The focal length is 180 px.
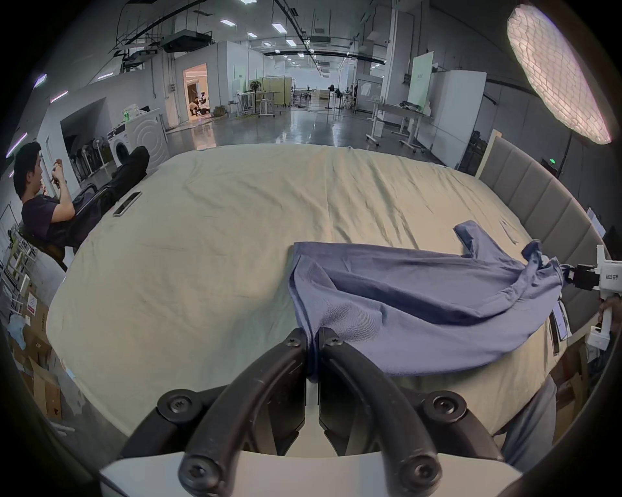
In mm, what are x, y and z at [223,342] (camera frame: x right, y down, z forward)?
(-131, 139, 235)

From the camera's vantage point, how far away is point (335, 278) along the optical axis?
28.3 centimetres

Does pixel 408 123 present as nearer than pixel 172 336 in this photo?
No

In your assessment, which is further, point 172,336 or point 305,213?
point 305,213

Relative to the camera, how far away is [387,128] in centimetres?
383.4

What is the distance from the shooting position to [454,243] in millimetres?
406

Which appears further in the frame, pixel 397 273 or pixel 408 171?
pixel 408 171

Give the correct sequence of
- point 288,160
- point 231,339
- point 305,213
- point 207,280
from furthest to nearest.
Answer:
point 288,160 > point 305,213 > point 207,280 > point 231,339

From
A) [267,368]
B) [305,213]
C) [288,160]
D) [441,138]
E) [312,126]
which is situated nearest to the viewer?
[267,368]

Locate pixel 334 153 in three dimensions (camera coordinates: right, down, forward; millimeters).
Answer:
(103, -431, 757)

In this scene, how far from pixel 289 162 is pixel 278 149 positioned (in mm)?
181

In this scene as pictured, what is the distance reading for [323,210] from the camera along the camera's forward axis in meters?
0.452

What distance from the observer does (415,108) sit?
7.519ft

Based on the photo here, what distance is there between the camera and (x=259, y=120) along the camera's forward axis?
12.513 ft

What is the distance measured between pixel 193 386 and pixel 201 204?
0.455 metres

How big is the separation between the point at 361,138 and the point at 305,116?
7.663ft

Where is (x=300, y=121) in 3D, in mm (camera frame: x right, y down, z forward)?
(-260, -2978, 3640)

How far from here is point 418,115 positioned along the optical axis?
229.6 cm

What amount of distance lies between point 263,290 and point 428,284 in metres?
0.300

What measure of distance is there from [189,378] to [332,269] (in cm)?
28.8

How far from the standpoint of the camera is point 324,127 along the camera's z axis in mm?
3283

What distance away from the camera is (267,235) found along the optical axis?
1.267ft

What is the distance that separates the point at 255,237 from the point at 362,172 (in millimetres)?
477
